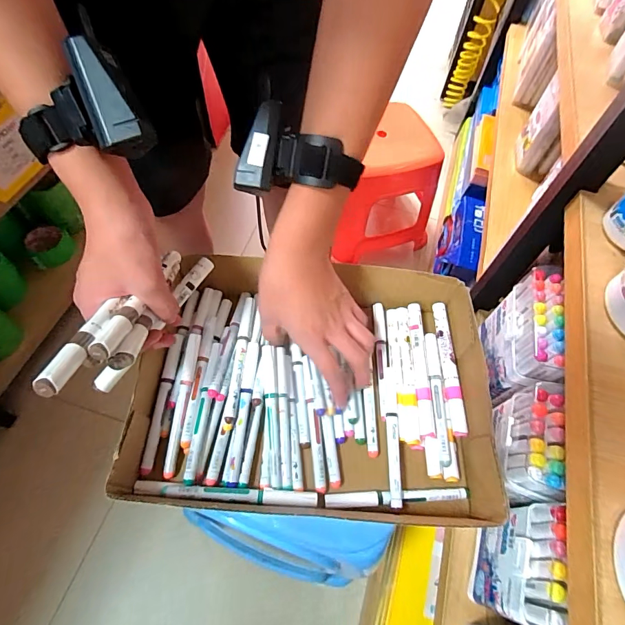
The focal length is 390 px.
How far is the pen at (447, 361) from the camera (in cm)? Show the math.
Opposite edges: (437, 302), (460, 437)
Physical size parallel to the image plane ≈ 14.7 cm
Apparent size = √((460 − 437)² + (437 − 302)²) = 137 px
Depth = focal length × physical size / apparent size = 390 × 14.7 / 137 = 41.8 cm
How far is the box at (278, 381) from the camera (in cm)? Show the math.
Opposite edges: (109, 474), (507, 504)
Physical size parallel to the image plane ≈ 39.9 cm
Apparent size = √((507 − 109)² + (504 − 474)²) = 399 px
Depth = focal length × physical size / apparent size = 390 × 39.9 / 399 = 39.0 cm
